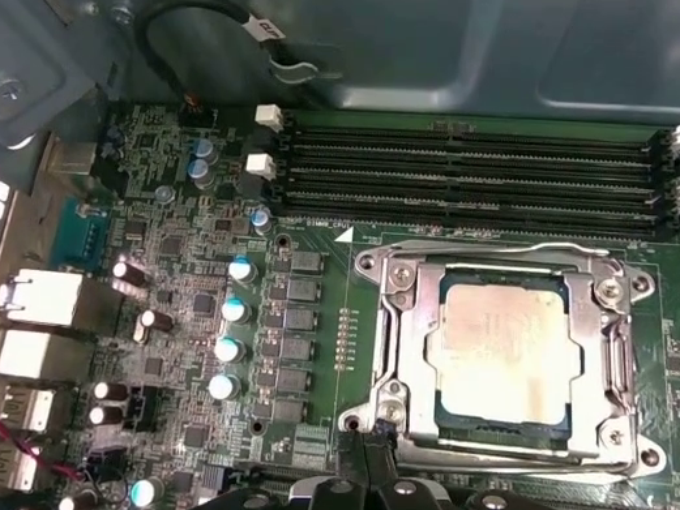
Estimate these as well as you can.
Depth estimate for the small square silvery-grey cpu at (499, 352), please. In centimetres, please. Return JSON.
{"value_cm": 17.0}
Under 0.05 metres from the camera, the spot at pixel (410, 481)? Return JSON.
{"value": false}
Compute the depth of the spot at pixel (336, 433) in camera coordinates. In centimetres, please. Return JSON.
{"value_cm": 17.5}
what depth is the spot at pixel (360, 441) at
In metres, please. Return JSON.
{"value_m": 0.147}
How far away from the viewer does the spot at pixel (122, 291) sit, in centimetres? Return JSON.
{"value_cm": 19.5}
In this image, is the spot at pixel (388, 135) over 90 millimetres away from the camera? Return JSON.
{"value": true}
